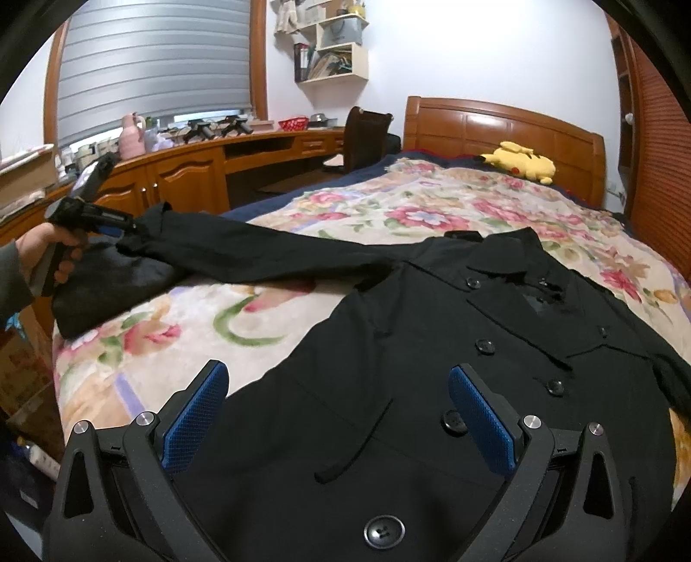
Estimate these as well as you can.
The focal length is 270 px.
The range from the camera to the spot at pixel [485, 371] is 8.3 inches.
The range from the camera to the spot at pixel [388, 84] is 59.4 inches.
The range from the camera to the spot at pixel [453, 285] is 12.9 inches.
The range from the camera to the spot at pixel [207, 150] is 37.1 inches.
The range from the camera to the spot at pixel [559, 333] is 9.3 inches.
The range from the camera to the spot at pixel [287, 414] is 7.1 inches.
